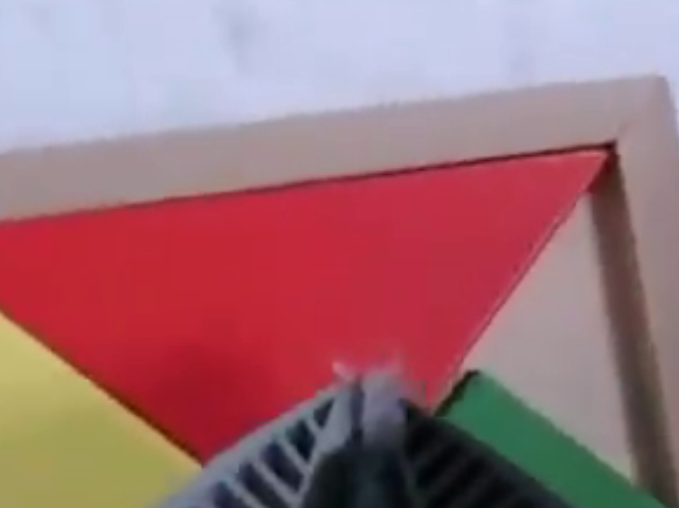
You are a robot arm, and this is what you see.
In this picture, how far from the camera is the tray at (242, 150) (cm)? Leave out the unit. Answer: 14.4
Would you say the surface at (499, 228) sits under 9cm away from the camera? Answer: no
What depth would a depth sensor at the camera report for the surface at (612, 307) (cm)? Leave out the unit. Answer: 15.1
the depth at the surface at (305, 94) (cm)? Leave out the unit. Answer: 15.4
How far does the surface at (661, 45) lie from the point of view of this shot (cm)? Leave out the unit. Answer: 15.7
